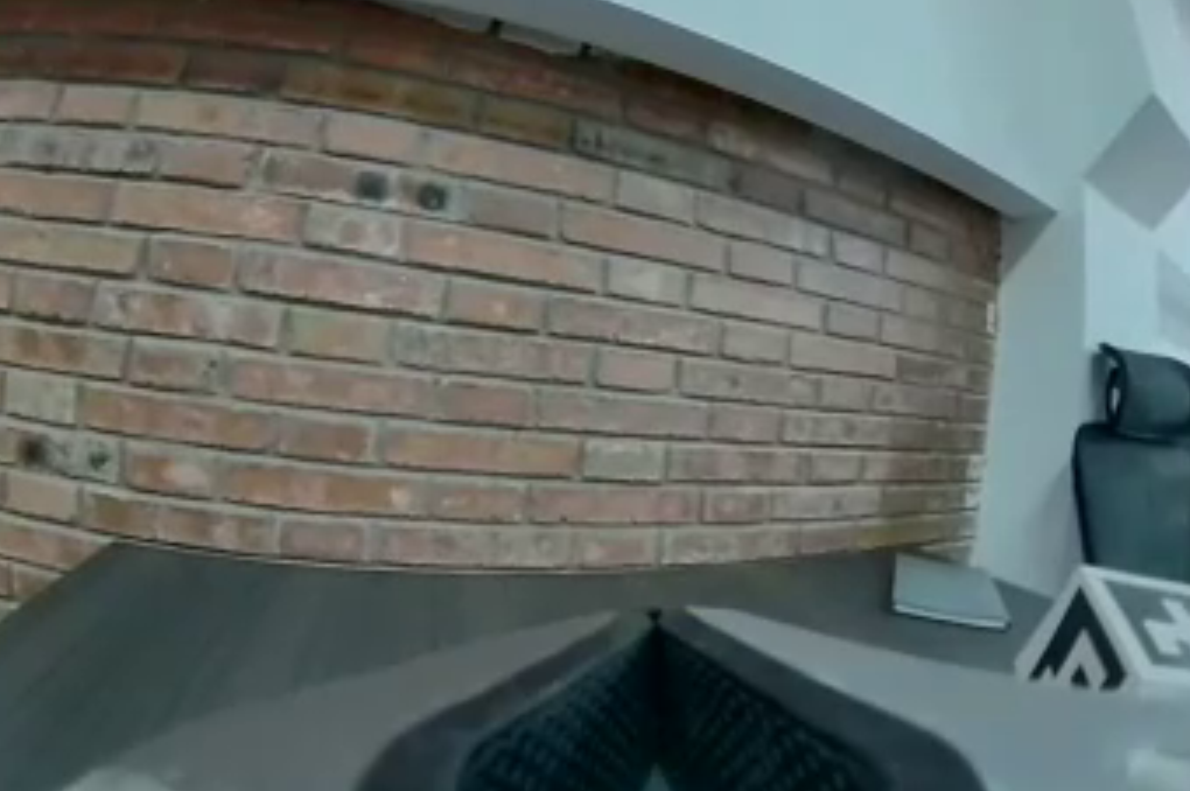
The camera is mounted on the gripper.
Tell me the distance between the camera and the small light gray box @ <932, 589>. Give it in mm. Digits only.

612

